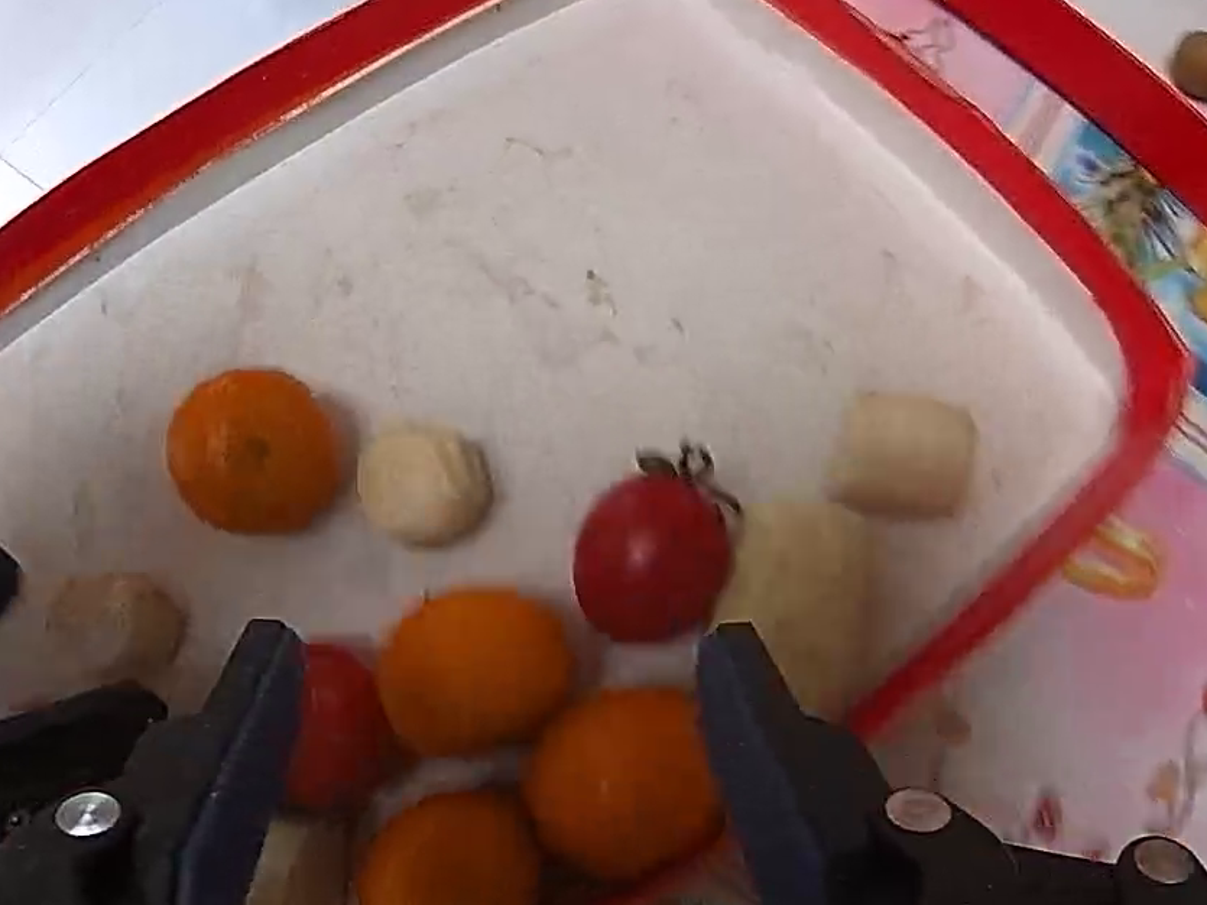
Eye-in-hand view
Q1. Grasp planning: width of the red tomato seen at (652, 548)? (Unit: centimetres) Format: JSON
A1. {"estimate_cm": 2.8}

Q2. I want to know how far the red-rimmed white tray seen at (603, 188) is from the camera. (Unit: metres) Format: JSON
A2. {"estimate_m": 0.219}

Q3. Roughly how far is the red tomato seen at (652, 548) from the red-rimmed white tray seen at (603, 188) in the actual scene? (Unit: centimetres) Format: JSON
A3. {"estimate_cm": 10.2}

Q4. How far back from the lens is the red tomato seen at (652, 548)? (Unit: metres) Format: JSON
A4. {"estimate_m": 0.157}

